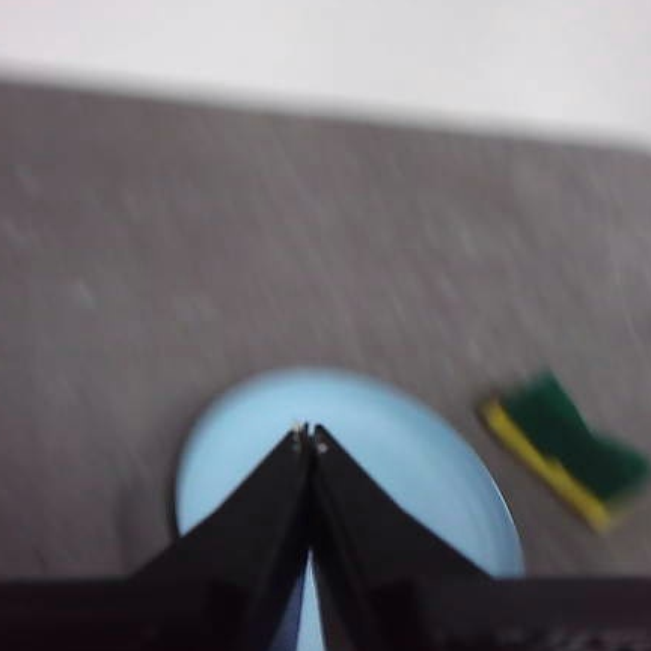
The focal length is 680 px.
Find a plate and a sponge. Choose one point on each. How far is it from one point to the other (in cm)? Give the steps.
Plate: pixel (419, 467), depth ≈ 44.4 cm
Sponge: pixel (567, 448), depth ≈ 48.4 cm
Offset across the image ≈ 11.0 cm
Depth offset = 48.4 − 44.4 = 4.0 cm
Distance = √(offset across the image² + depth offset²) = √(11.0² + 4.0²) = 11.7 cm
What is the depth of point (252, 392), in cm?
42.2
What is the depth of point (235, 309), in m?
0.514
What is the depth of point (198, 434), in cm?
38.6
